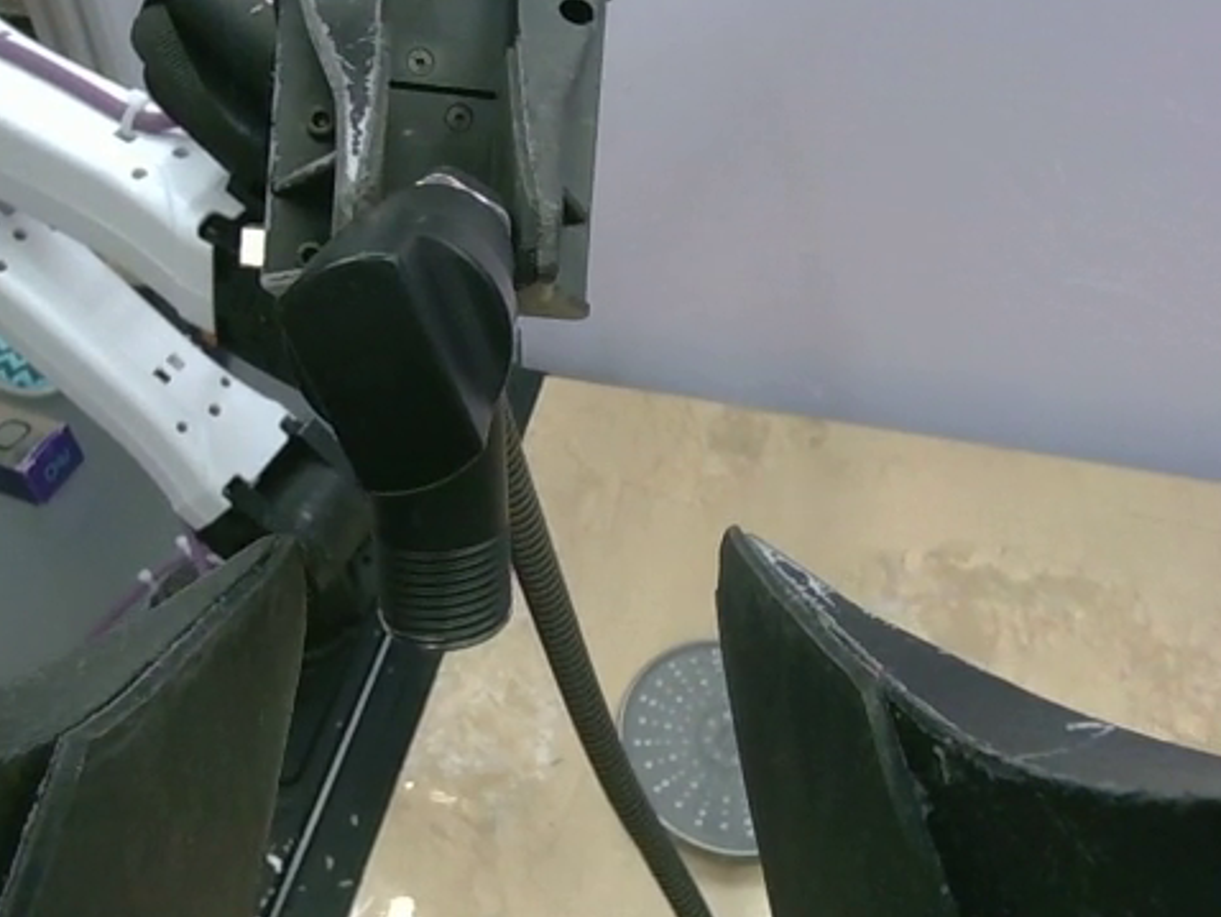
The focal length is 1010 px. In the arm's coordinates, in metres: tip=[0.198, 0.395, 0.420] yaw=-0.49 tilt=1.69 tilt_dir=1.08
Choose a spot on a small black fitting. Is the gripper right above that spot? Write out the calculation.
Small black fitting: at (402, 328)
Going straight down, the gripper lands at: (508, 552)
Offset right in the image ≈ -0.009 m
Offset up in the image ≈ -0.016 m (as if seen from straight overhead; perspective puts the point's pixel above the landing spot)
Image right, in the arm's axes = (cos(yaw), sin(yaw)) = (cos(-0.49), sin(-0.49)) = (0.882, -0.471)
Image up, in the arm's axes = (-sin(yaw), cos(yaw)) = (0.471, 0.882)
Move = offset right * image right + offset up * image up = -0.009 * (0.882, -0.471) + (-0.016) * (0.471, 0.882) = (-0.015, -0.010) m
Target = tip + move = (0.198, 0.395) + (-0.015, -0.010) = (0.183, 0.385) m
Length of the move = sqrt((-0.015)^2 + (-0.010)^2) = 0.018 m
Lined up (within 0.02 m)? 0.018 < 0.02, so yes
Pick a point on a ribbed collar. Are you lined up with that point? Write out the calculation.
Ribbed collar: at (443, 555)
Going straight down, the gripper lands at: (508, 552)
Offset right in the image ≈ -0.009 m
Offset up in the image ≈ -0.006 m
Image right, in the arm's axes = (cos(yaw), sin(yaw)) = (cos(-0.49), sin(-0.49)) = (0.882, -0.471)
Image up, in the arm's axes = (-sin(yaw), cos(yaw)) = (0.471, 0.882)
Move = offset right * image right + offset up * image up = -0.009 * (0.882, -0.471) + (-0.006) * (0.471, 0.882) = (-0.011, -0.001) m
Target = tip + move = (0.198, 0.395) + (-0.011, -0.001) = (0.187, 0.394) m
Length of the move = sqrt((-0.011)^2 + (-0.001)^2) = 0.011 m
Lined up (within 0.02 m)? 0.011 < 0.02, so yes
